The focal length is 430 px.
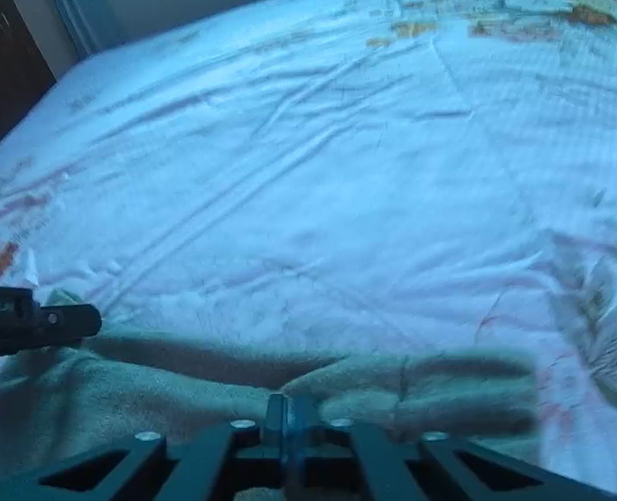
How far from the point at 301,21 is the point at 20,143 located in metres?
0.630

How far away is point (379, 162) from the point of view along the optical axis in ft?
1.048

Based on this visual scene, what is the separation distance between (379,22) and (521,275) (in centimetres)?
51.6

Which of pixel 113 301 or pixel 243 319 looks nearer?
pixel 243 319

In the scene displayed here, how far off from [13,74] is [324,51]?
75.02 inches

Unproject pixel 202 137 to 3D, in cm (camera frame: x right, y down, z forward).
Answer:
(-10.9, -12.0, 43.8)

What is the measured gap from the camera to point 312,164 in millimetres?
341

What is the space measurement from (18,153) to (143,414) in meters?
0.788

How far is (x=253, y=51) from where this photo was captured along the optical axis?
0.629m

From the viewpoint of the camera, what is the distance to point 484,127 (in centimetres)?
31.7

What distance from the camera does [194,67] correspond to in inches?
26.81

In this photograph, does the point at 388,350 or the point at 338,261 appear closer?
the point at 388,350

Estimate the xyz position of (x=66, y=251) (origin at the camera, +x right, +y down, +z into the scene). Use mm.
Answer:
(-231, -4, 372)

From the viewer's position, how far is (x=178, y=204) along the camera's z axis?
0.355 m

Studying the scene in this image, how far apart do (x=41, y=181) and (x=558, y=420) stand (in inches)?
25.83

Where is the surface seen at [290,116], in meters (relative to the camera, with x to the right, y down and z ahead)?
(-0.017, -0.132, 0.413)

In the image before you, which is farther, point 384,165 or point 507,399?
point 384,165

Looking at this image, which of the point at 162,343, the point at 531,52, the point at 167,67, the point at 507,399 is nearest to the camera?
the point at 507,399

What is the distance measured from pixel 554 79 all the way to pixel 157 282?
0.392m

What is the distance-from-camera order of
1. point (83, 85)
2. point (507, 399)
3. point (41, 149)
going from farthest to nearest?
point (83, 85), point (41, 149), point (507, 399)

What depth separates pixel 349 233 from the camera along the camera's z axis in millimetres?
270

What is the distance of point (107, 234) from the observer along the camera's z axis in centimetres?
36.2

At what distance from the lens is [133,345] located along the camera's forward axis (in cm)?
20.6
